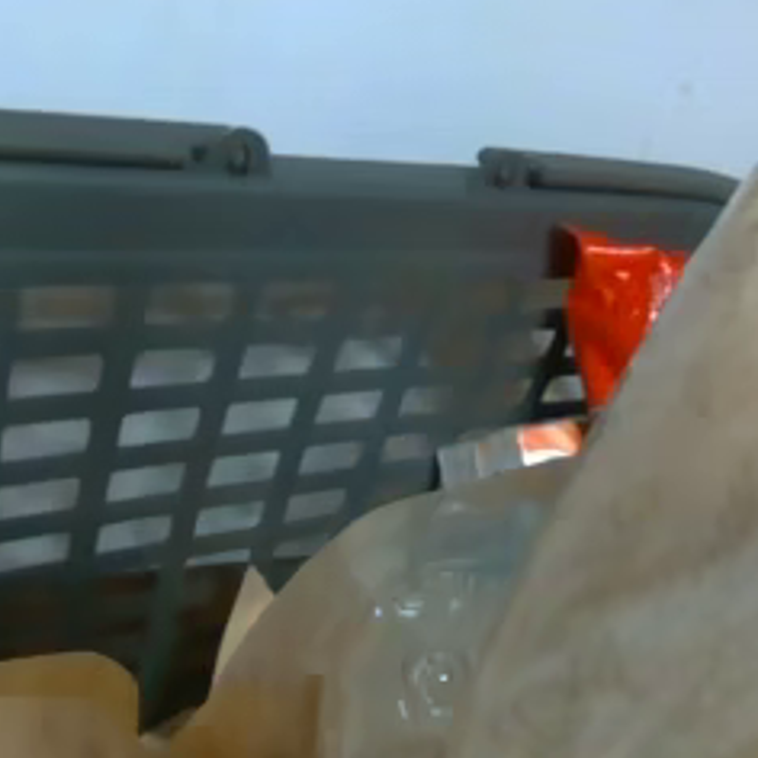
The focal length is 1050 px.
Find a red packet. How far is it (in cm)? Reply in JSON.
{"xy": [624, 277], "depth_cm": 35.0}
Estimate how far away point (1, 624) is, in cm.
34.0
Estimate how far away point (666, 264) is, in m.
0.350
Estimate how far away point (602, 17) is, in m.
0.404
